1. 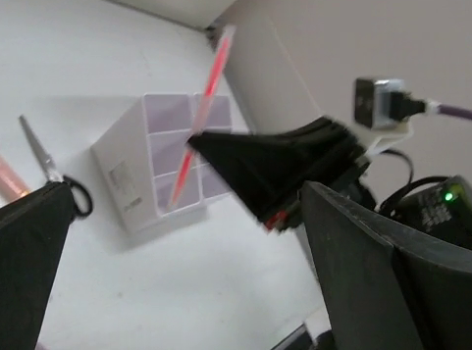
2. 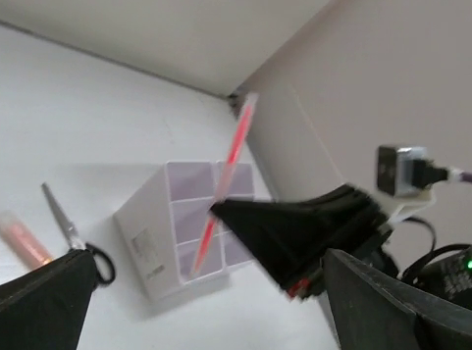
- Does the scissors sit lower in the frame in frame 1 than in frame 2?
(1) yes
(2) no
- (2)
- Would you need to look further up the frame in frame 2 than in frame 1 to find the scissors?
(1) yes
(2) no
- (2)
